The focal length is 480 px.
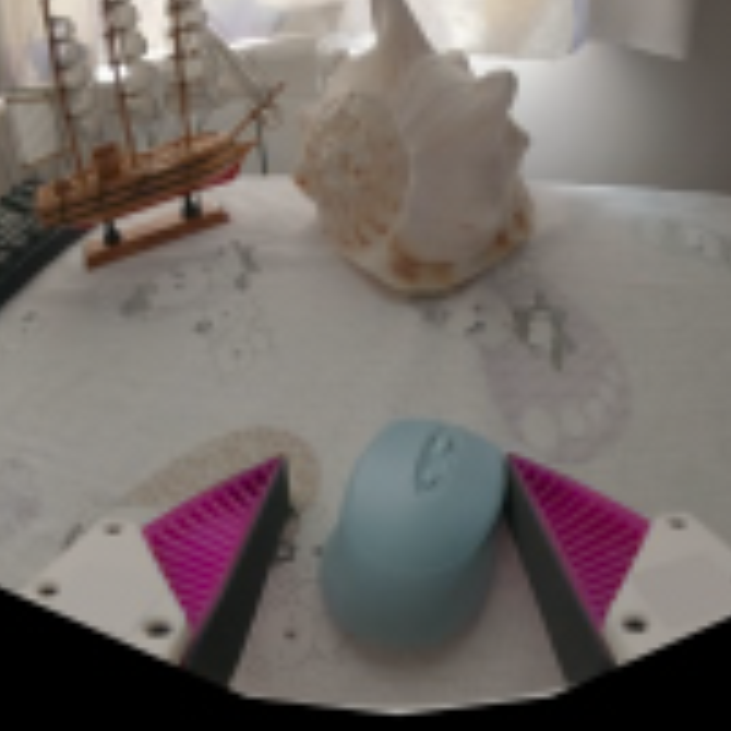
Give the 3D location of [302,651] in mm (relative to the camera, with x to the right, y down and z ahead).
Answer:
(-25, 111, 156)

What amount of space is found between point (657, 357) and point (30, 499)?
0.360 metres

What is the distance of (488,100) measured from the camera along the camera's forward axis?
0.233m

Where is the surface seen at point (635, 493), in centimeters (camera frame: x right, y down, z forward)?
(12.3, 6.5, 19.2)

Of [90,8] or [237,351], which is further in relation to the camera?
[90,8]

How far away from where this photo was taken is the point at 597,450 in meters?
0.212

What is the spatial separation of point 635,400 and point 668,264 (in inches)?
6.13

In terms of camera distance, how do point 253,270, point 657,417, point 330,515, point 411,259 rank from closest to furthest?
point 330,515, point 657,417, point 411,259, point 253,270

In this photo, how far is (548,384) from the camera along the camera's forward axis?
0.243 meters

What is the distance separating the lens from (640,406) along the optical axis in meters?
0.227

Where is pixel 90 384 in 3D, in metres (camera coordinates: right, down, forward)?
(-0.163, 0.018, 0.249)

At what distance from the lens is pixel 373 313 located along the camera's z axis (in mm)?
290

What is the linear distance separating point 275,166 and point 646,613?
60.9 centimetres

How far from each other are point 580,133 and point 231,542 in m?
0.677

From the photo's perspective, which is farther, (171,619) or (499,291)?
(499,291)

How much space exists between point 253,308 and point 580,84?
1.774ft

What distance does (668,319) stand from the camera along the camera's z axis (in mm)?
272

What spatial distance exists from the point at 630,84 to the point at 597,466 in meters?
0.578

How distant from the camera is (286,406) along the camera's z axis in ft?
0.793

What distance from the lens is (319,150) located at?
0.303 metres

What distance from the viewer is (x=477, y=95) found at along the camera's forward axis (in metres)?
0.234

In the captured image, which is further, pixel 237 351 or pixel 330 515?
pixel 237 351

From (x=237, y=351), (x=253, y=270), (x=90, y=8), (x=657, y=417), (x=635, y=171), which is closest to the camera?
(x=657, y=417)
